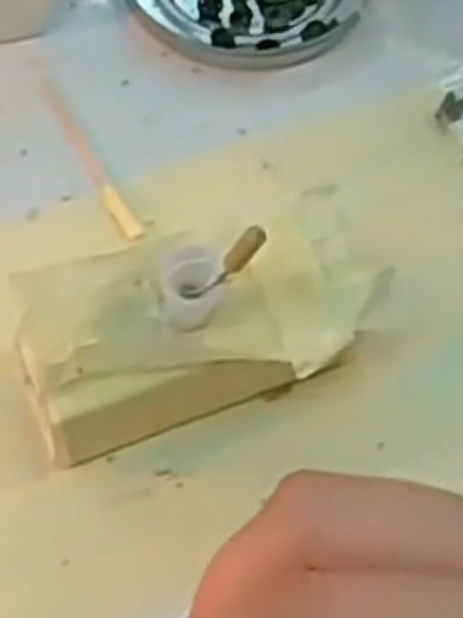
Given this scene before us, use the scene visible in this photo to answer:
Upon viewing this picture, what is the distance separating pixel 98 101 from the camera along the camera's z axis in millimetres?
327

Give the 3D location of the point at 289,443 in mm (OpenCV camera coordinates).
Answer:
(14, 32, 286)

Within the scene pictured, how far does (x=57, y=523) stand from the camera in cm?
27.6

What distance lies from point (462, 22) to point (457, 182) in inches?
2.02

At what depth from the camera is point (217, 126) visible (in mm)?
324

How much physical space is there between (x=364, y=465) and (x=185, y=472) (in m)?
0.043

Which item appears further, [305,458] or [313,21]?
[313,21]

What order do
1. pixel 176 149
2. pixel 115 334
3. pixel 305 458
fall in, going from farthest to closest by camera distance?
pixel 176 149, pixel 305 458, pixel 115 334

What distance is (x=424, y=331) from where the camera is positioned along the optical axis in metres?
0.296

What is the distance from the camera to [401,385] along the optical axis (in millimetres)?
292

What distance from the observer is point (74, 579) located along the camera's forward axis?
27.3cm

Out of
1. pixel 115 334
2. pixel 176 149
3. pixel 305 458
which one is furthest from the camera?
pixel 176 149

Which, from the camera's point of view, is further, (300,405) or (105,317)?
(300,405)

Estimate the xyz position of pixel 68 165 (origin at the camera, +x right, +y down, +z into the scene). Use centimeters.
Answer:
(-4.5, -4.0, 31.7)

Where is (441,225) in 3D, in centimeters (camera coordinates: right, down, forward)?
(5.5, -2.2, 30.8)

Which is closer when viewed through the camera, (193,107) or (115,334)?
(115,334)

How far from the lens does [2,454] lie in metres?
0.282

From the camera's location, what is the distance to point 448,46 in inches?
12.72

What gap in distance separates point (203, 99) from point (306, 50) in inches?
1.32

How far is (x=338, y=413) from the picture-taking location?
11.39 inches

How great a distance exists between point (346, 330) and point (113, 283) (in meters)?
0.053

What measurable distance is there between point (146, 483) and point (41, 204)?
83 millimetres

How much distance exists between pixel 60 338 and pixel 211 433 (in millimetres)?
51
